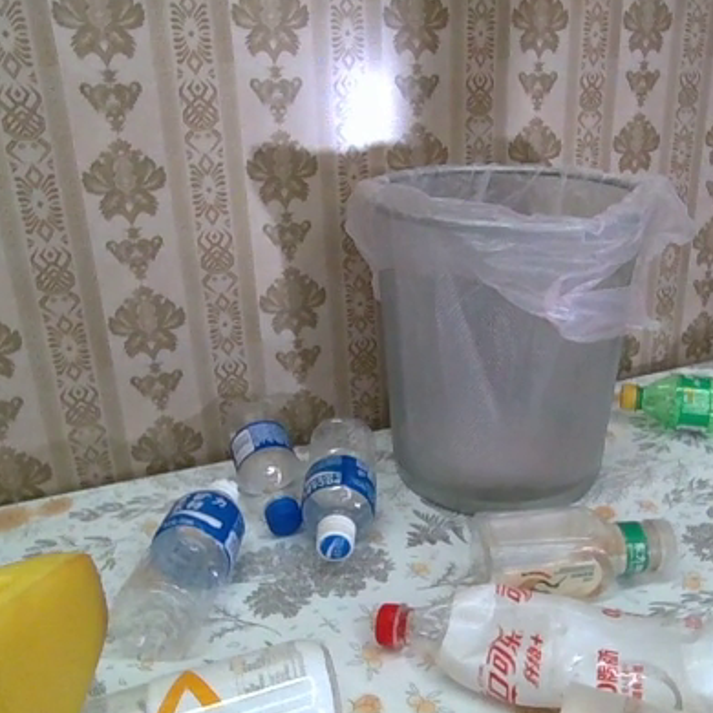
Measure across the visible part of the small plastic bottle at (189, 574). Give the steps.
True span ≈ 6.2 cm
Opposite edges: (148, 550), (217, 591)
Apparent span = √((217 − 148)² + (591 − 550)²) = 80 px
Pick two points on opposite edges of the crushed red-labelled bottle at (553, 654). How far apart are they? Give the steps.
True span ≈ 7.4 cm
Opposite edges: (545, 706), (564, 596)
Apparent span = √((564 − 545)² + (706 − 596)²) = 112 px
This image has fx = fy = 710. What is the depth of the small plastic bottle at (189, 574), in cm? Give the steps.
Distance from the camera = focal length × true span / apparent span = 710 × 6.2 / 80 = 55.0 cm
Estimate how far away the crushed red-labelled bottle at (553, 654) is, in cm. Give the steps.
Distance from the camera = focal length × true span / apparent span = 710 × 7.4 / 112 = 46.9 cm
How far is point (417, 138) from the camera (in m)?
0.729
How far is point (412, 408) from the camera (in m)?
0.648
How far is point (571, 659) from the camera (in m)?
0.447
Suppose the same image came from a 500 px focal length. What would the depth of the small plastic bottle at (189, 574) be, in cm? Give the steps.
Distance from the camera = focal length × true span / apparent span = 500 × 6.2 / 80 = 38.8 cm
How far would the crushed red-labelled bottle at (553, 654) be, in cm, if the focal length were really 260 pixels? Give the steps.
Distance from the camera = focal length × true span / apparent span = 260 × 7.4 / 112 = 17.2 cm
